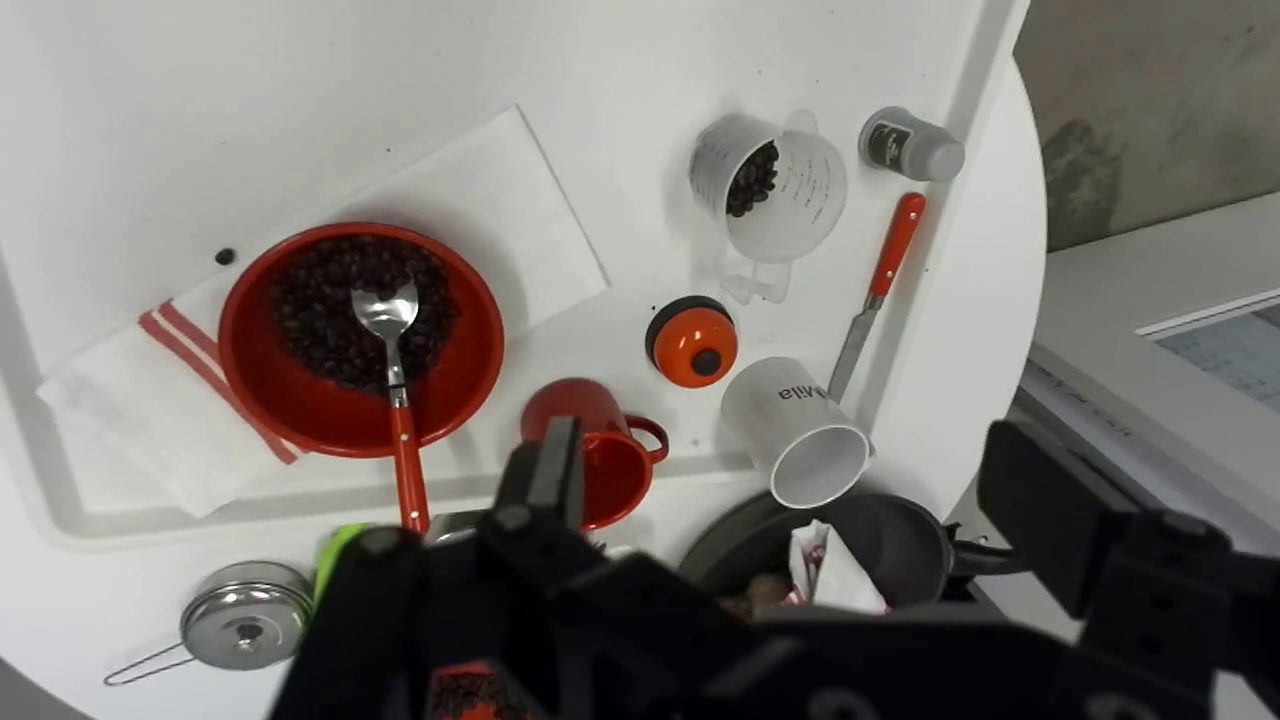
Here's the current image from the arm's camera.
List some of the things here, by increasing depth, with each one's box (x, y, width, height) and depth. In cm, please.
white tray: [0, 0, 1028, 549], 41.4 cm
red bowl: [219, 223, 285, 235], 47.1 cm
spoon with red handle: [351, 282, 78, 254], 47.3 cm
white cloth napkin: [38, 106, 569, 411], 47.6 cm
clear plastic measuring cup: [689, 111, 158, 193], 52.2 cm
small metal pot: [104, 561, 209, 126], 55.4 cm
red mug: [521, 378, 148, 152], 56.7 cm
knife with red handle: [827, 193, 99, 210], 57.3 cm
white mug: [721, 357, 154, 152], 60.6 cm
white cloth napkin: [786, 520, 102, 94], 67.5 cm
black frying pan: [679, 492, 347, 116], 75.3 cm

